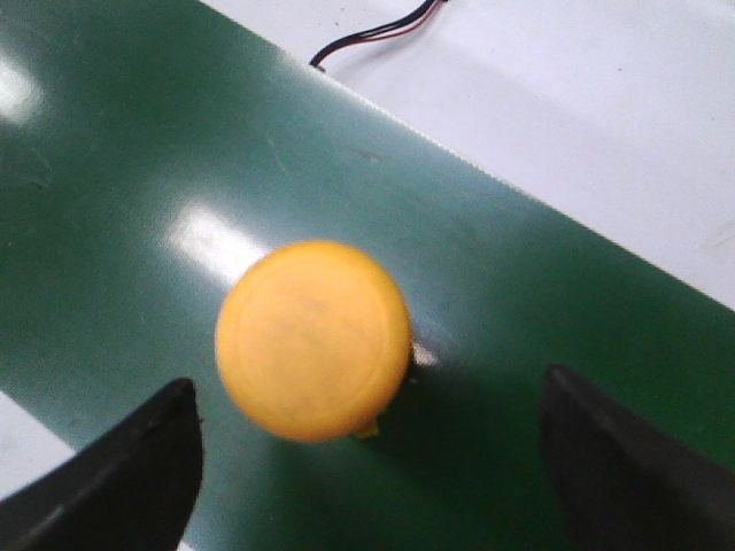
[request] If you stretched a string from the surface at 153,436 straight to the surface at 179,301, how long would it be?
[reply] about 9.9 centimetres
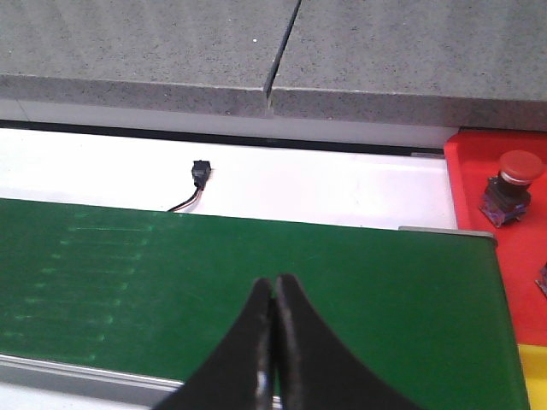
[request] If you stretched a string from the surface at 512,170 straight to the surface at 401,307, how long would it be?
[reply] about 18.0 centimetres
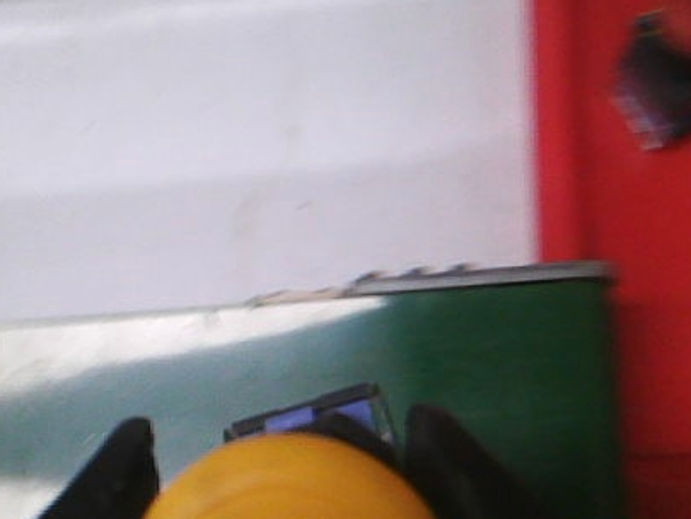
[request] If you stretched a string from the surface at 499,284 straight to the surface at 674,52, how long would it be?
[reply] about 10.2 centimetres
